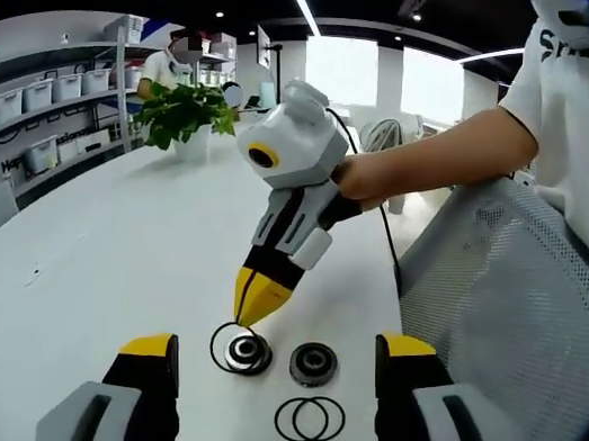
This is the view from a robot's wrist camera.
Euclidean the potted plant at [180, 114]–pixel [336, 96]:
5.332 metres.
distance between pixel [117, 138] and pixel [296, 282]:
2.952 metres.
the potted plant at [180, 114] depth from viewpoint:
0.656 metres.
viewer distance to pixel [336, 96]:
5.092 metres.
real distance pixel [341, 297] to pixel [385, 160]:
0.164 metres.
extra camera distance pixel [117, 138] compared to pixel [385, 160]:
1.856 metres.
